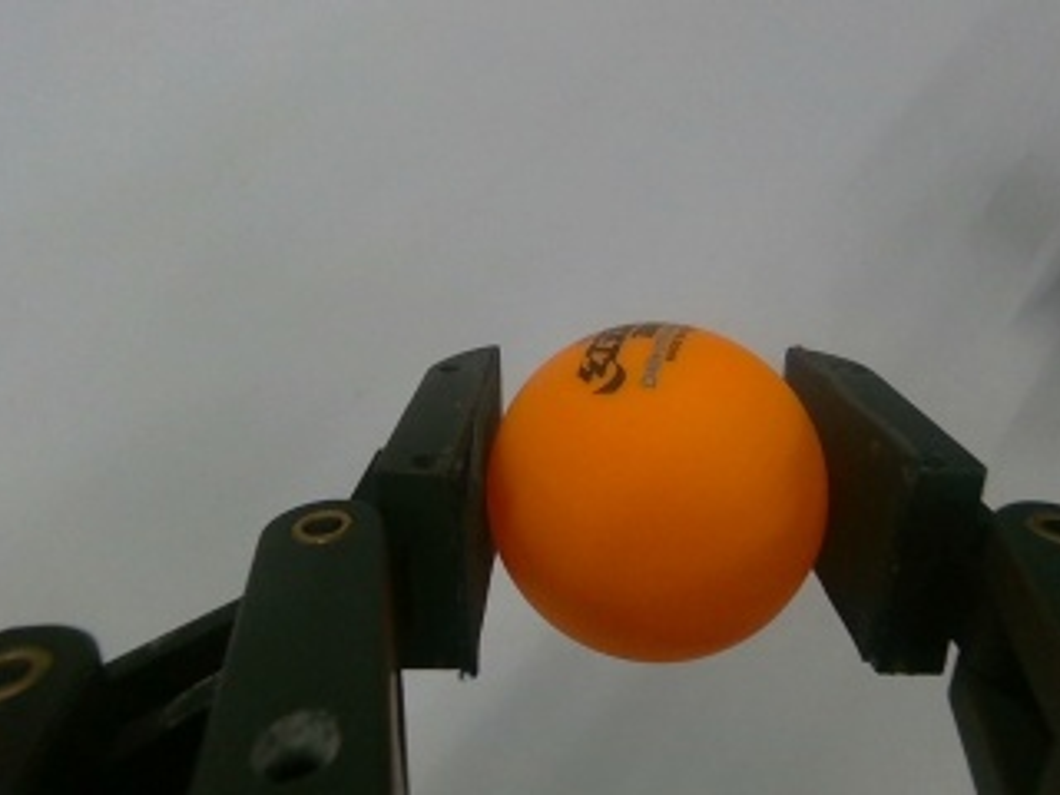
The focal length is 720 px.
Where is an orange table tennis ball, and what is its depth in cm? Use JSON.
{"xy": [660, 478], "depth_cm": 7.7}
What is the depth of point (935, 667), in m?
0.080
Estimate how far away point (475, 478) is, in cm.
8.5
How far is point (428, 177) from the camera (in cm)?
24.6
